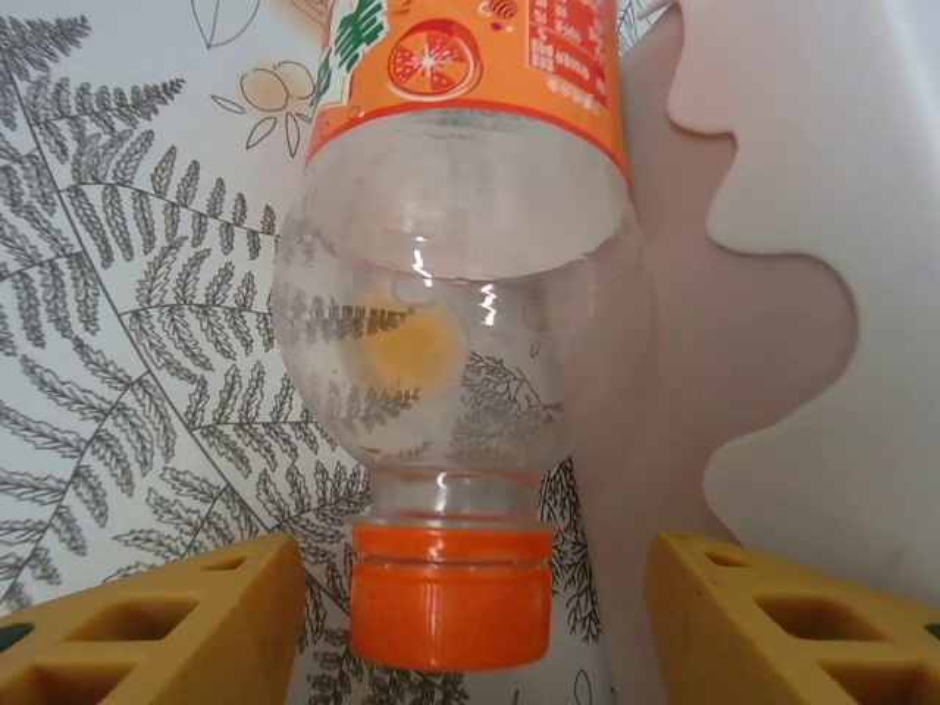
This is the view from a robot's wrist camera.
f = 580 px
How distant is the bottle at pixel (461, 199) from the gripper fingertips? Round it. Roughly 6 cm.
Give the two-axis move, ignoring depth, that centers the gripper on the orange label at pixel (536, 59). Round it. The move is 1 cm to the right and 7 cm up.
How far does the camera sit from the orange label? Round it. The depth is 8 cm.
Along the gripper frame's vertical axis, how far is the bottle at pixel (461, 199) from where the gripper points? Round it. The up/down offset of the bottle at pixel (461, 199) from the tool axis, in the end effector's frame, is 6 cm up.
